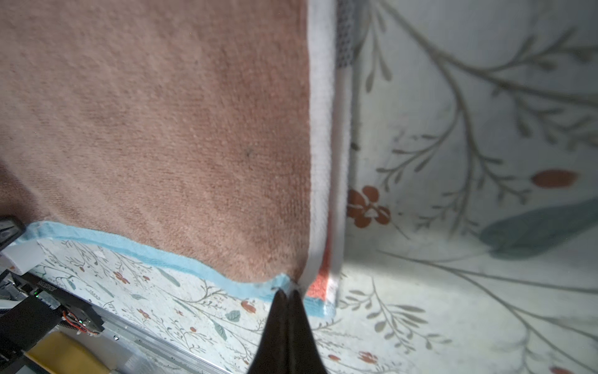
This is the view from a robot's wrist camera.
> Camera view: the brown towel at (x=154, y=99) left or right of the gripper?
left
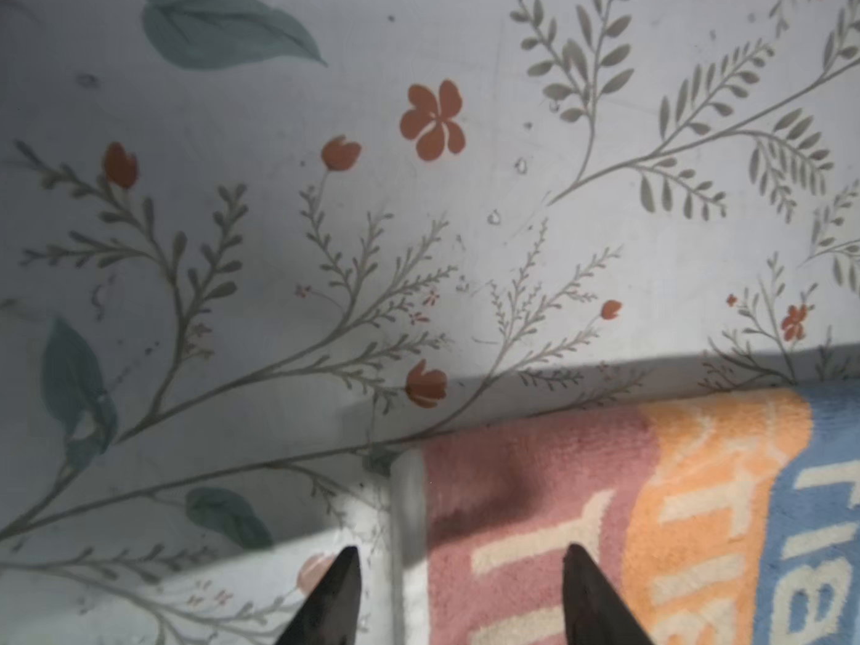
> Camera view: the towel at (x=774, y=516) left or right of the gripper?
right
